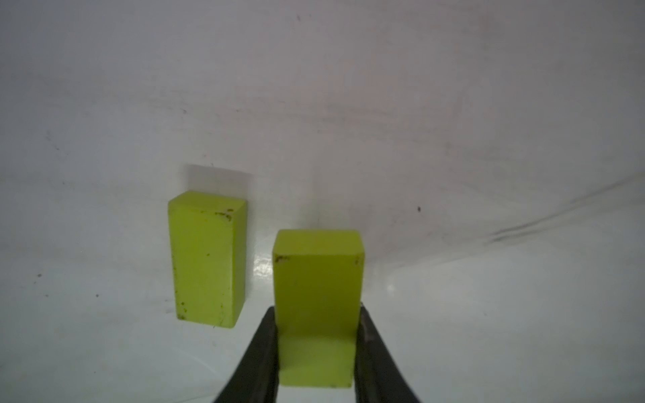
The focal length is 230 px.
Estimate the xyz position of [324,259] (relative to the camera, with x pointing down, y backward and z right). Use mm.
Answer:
(20, -71, 3)

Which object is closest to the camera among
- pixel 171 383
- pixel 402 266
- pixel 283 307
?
pixel 283 307

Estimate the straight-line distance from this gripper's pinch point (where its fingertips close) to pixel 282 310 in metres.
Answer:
0.024

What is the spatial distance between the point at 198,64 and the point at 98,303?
14.5 centimetres

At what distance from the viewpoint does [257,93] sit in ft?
0.300

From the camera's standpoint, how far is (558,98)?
0.275 ft

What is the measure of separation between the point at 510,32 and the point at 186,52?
12.0 cm

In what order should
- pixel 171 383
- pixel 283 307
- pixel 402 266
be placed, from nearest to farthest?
pixel 283 307 → pixel 402 266 → pixel 171 383

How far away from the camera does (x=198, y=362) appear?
0.144 meters

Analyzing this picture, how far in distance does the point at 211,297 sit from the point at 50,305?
119 millimetres

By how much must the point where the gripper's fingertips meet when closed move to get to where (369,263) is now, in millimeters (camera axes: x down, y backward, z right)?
(-17, -18, 28)

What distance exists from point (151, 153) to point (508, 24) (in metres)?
0.149

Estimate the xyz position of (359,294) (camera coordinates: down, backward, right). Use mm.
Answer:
(32, -75, 15)

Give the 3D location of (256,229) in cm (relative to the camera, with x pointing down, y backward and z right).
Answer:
(1.8, -11.1, -2.9)

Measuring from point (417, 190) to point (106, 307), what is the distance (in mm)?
186

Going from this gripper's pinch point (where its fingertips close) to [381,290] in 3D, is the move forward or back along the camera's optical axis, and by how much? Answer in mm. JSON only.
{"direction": "forward", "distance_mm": 22}

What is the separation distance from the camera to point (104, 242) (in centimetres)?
12.0

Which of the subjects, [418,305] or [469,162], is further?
[418,305]

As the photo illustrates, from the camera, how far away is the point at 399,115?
9.0cm

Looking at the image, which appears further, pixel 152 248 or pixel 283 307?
pixel 152 248

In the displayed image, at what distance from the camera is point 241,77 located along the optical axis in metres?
0.090

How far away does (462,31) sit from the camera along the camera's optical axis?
8.0cm

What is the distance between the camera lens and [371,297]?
118mm

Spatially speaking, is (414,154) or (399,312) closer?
(414,154)

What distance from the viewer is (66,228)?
11.9 cm

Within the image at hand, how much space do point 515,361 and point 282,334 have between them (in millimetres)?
134

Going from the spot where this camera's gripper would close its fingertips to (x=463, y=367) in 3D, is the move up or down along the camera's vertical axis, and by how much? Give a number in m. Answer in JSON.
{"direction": "down", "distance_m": 0.043}
